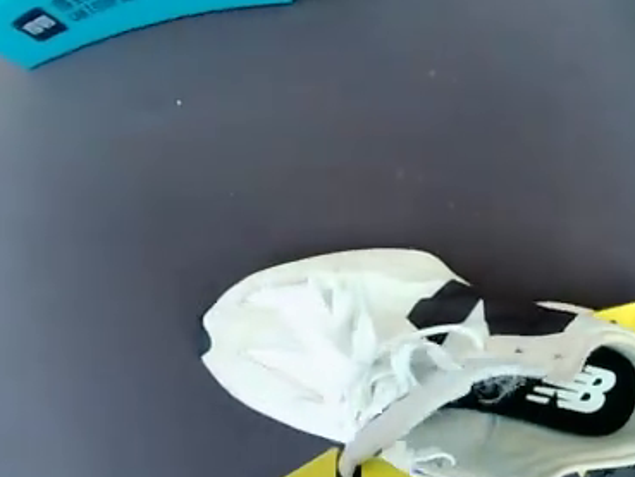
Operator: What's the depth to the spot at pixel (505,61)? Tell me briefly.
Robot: 23.0 cm, roughly.
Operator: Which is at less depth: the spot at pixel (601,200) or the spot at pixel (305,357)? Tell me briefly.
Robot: Looks like the spot at pixel (305,357).
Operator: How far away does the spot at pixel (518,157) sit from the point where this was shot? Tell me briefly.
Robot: It's about 22.2 cm away.
